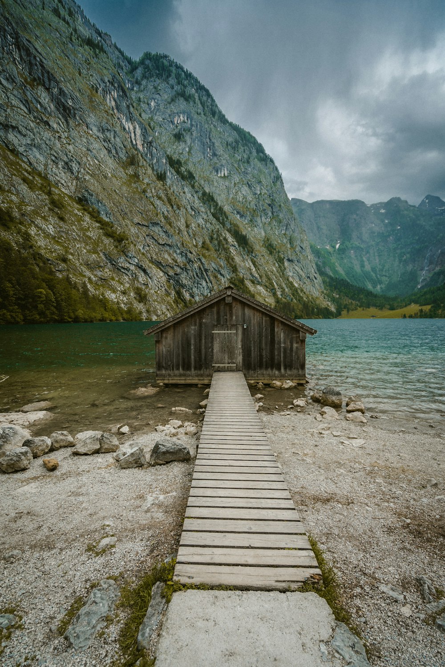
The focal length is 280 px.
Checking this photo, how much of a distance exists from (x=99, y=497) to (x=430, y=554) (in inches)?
276

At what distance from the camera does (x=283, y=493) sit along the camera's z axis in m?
5.88

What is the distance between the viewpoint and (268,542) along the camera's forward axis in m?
4.57

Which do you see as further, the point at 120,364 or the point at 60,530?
the point at 120,364

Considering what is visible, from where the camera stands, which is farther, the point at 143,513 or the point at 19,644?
the point at 143,513

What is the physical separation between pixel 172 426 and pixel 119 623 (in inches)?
332

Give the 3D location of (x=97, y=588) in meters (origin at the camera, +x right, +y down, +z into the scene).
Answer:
(-1.86, 3.79, 4.19)

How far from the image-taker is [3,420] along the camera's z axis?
13.2m

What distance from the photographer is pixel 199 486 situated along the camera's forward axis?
617cm

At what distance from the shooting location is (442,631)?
145 inches

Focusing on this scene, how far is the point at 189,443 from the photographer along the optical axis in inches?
411

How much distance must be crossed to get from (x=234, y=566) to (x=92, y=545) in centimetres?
281

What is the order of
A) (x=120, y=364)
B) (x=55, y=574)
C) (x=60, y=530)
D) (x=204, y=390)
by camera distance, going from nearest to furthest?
1. (x=55, y=574)
2. (x=60, y=530)
3. (x=204, y=390)
4. (x=120, y=364)

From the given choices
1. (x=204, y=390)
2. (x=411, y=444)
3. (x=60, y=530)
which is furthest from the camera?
(x=204, y=390)

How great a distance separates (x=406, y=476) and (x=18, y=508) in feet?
33.3

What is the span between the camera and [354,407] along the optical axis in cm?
1483

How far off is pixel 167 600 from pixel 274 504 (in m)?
2.54

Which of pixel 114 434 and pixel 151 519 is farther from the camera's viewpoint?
pixel 114 434

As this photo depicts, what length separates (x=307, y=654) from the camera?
308 cm

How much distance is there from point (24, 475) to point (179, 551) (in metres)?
6.14

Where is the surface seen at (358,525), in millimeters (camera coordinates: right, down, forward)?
(2870, 4040, 5953)

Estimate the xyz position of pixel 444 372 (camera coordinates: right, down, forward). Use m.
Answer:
(20.50, 3.57, 26.00)

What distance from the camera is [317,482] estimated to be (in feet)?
25.4
